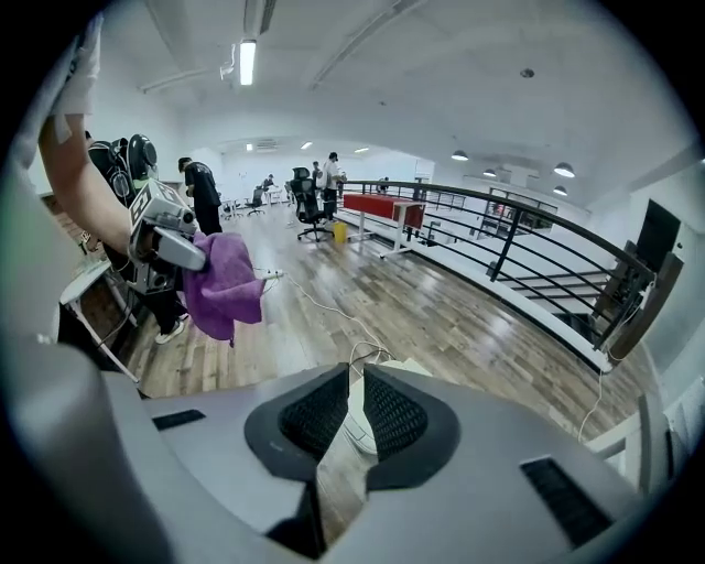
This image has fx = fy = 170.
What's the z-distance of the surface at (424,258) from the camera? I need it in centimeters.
224.5 cm
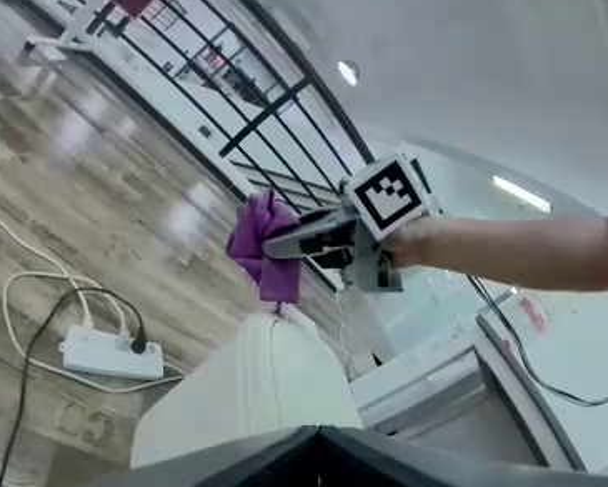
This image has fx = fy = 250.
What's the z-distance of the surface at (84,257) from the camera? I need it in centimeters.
54.5 cm
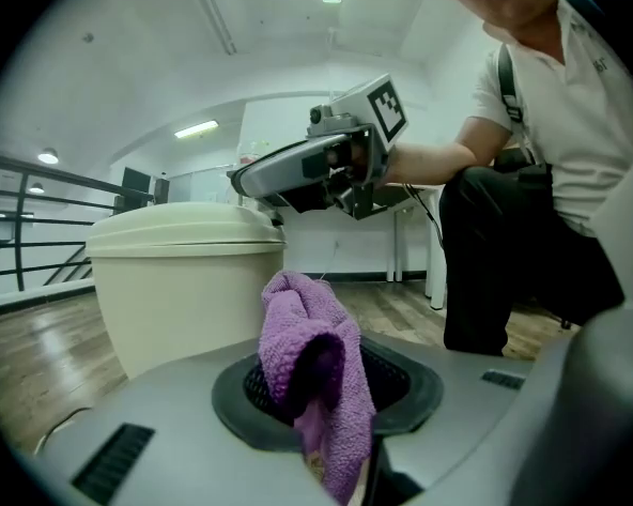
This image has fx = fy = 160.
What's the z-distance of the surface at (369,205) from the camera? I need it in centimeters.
19.4 cm
